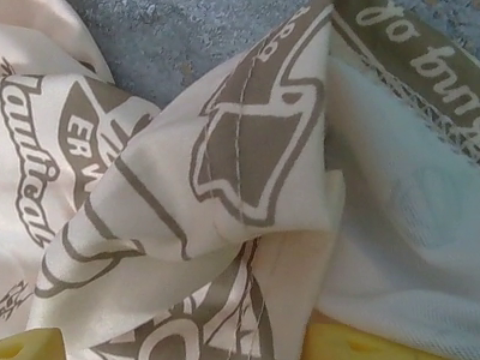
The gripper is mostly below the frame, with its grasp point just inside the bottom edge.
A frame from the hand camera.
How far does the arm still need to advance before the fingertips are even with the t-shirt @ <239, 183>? 7 millimeters
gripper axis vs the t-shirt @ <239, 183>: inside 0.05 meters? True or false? True
